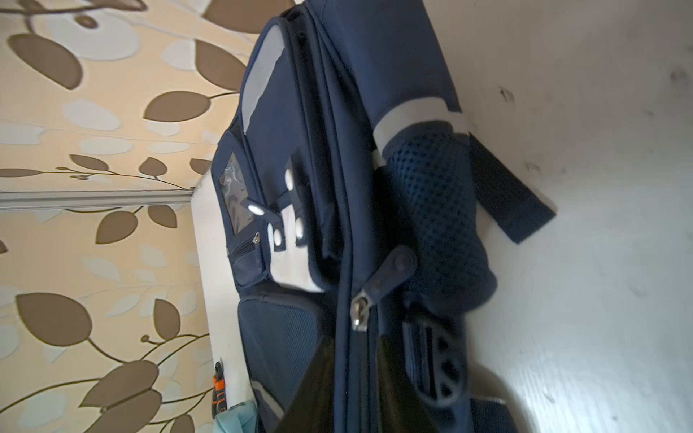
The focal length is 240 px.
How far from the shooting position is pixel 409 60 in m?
0.104

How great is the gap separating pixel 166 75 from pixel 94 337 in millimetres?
644

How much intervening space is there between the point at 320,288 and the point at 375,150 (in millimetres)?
83

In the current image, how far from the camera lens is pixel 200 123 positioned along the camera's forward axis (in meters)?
0.458

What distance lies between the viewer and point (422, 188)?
10.0 cm

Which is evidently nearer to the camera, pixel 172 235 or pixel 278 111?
pixel 278 111

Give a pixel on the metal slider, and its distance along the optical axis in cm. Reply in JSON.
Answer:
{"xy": [358, 313], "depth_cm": 11.4}

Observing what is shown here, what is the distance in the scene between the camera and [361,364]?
0.120 meters

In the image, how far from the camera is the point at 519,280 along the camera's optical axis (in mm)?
144

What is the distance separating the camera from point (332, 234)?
0.455 feet

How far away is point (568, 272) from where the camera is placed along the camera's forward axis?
0.129 m

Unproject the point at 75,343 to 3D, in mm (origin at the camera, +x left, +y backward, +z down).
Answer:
(646, -572, 285)

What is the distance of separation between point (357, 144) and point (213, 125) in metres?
0.457

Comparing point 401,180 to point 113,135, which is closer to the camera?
point 401,180

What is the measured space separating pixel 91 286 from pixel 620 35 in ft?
3.119

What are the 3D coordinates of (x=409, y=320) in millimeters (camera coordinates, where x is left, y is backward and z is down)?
(-29, -115, 47)

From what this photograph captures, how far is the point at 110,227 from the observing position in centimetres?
65.4

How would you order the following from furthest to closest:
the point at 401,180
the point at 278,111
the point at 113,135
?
1. the point at 113,135
2. the point at 278,111
3. the point at 401,180
